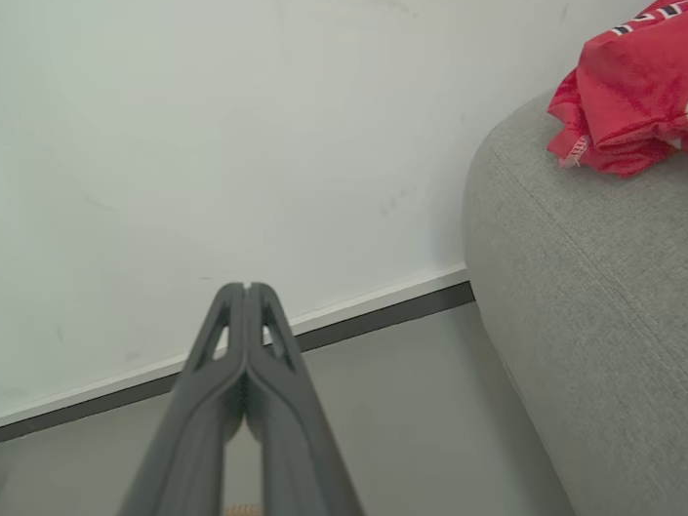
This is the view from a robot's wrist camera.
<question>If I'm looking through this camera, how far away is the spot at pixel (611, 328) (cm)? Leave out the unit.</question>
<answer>28.0</answer>
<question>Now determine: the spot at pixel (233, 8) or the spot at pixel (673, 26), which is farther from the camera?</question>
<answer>spot at pixel (233, 8)</answer>
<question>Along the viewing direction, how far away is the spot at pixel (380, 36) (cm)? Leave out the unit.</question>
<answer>52.5</answer>
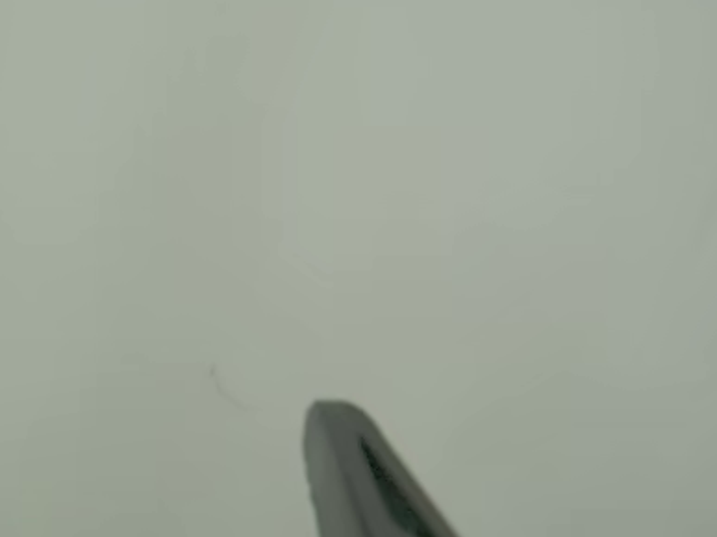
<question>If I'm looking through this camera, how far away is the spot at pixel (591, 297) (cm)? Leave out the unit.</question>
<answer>66.9</answer>
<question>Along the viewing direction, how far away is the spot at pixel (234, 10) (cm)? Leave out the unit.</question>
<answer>54.8</answer>
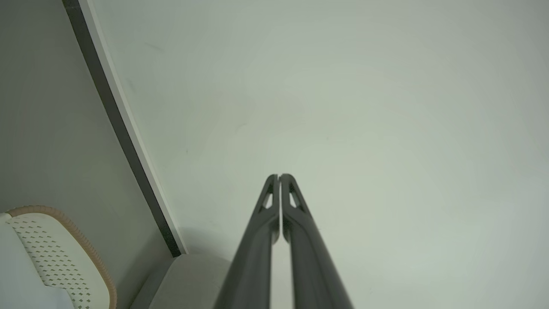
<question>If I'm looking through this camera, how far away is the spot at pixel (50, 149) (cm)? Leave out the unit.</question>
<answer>42.4</answer>
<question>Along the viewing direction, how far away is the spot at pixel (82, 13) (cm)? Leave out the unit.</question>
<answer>44.7</answer>
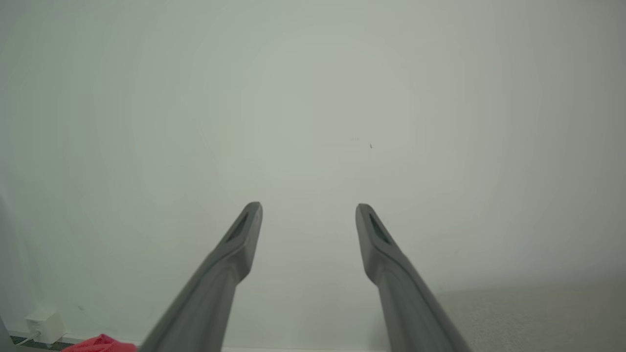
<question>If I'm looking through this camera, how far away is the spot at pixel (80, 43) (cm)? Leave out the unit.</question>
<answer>51.1</answer>
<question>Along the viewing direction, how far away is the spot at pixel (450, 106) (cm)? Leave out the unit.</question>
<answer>45.9</answer>
